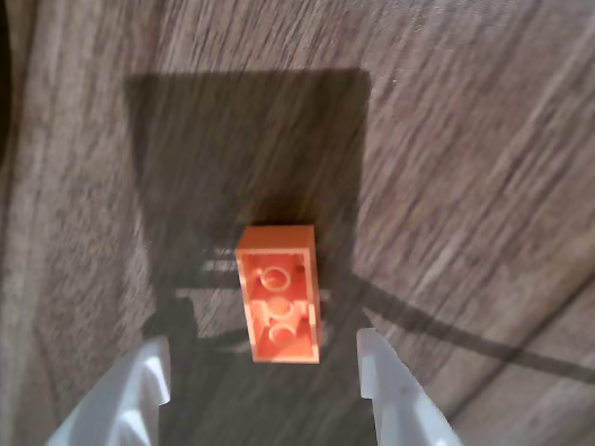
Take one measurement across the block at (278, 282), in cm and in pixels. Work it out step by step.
Physical size ≈ 3.7 cm
Edges: (274, 227), (284, 362)
Apparent size = √((284 − 274)² + (362 − 227)²) = 135 px
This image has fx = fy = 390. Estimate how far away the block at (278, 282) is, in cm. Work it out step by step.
Distance from the camera = focal length × physical size / apparent size = 390 × 3.7 / 135 = 10.7 cm
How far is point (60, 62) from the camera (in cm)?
9.9
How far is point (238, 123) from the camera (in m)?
0.099
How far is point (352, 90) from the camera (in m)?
0.093
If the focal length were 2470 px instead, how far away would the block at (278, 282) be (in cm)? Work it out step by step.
Distance from the camera = focal length × physical size / apparent size = 2470 × 3.7 / 135 = 67.7 cm
